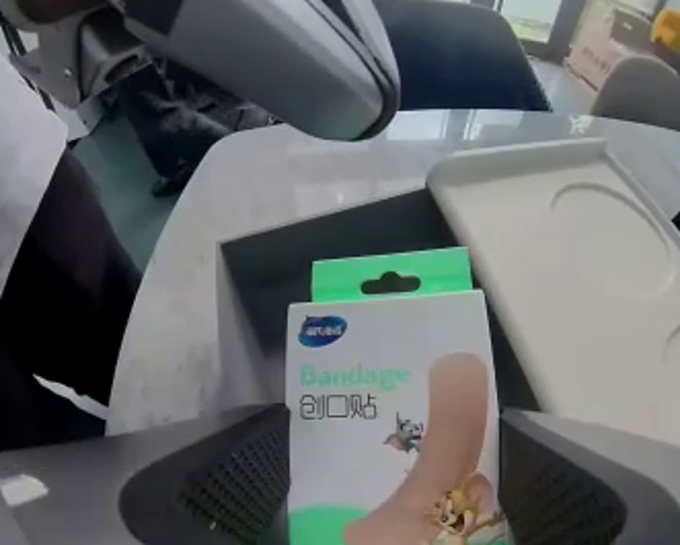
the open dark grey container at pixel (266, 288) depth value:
190mm
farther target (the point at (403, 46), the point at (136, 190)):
the point at (136, 190)
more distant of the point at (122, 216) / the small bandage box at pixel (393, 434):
the point at (122, 216)
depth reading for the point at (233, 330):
150mm
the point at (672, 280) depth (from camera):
109mm
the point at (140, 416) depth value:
171mm
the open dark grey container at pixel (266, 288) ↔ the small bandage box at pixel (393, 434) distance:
127mm
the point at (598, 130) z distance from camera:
293mm
